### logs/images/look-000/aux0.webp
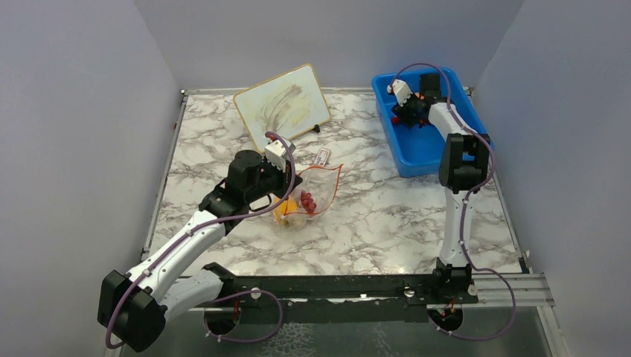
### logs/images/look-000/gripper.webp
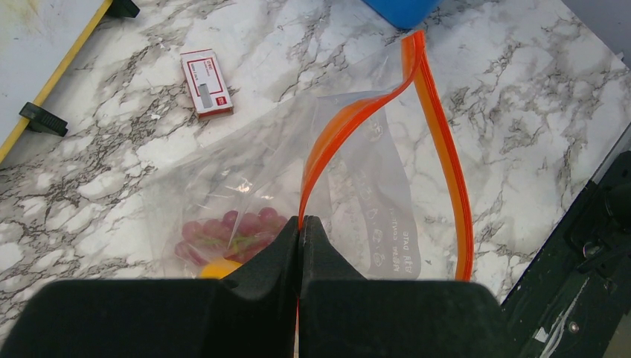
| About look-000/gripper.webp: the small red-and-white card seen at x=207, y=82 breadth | 1.4 inches |
